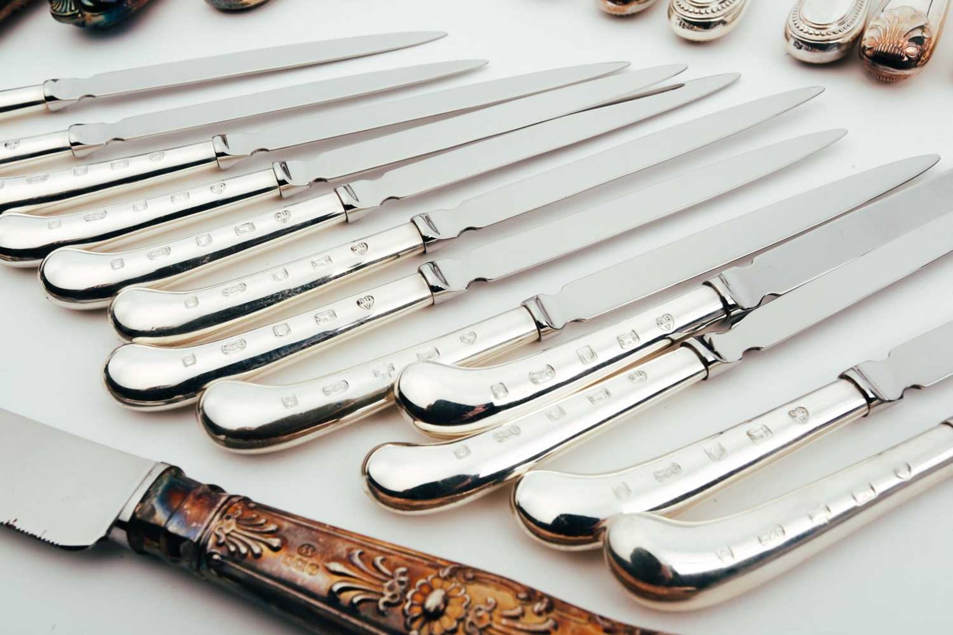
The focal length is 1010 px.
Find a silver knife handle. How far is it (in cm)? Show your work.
Pixel: (676, 471)
Edges: (524, 526), (867, 402)
Size in pixels = √((867 - 524)² + (526 - 402)²) = 365 px
Physical size ≈ 8.7 cm
Depth = focal length · physical size / size in pixels = 1010 · 8.7 / 365 = 24.1 cm
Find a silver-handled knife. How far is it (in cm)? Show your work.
Pixel: (507, 328)
Edges: (215, 437), (930, 162)
Size in pixels = √((930 - 215)² + (437 - 162)²) = 766 px
Physical size ≈ 20.1 cm
Depth = focal length · physical size / size in pixels = 1010 · 20.1 / 766 = 26.5 cm
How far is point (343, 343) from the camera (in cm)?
28.4
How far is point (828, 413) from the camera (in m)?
0.252
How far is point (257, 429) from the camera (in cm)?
25.2
